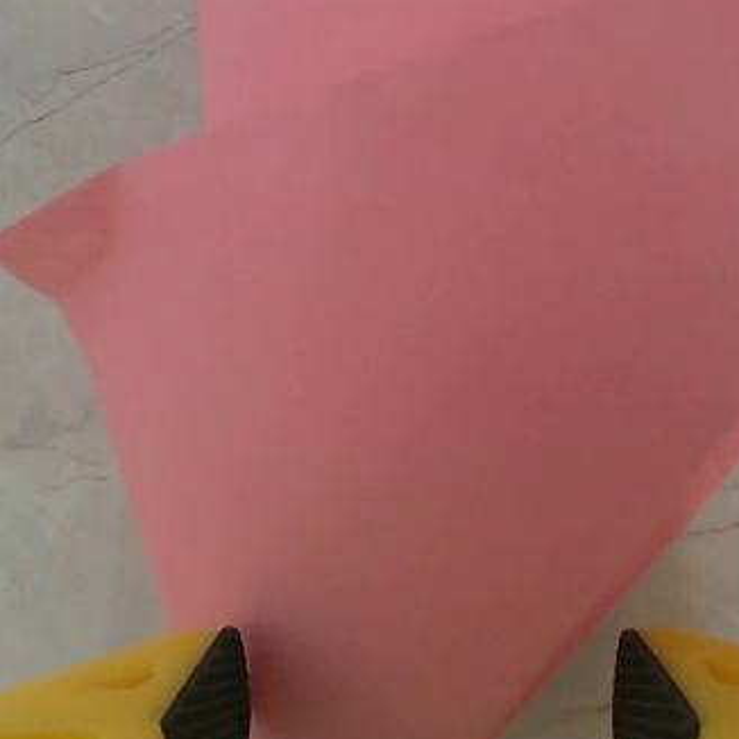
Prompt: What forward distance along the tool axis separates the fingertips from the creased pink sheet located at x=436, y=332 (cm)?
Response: 3.2 centimetres

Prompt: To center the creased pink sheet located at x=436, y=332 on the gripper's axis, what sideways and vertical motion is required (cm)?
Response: 0.1 centimetres right; 2.5 centimetres up

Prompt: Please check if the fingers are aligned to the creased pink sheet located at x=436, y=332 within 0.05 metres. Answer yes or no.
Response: yes

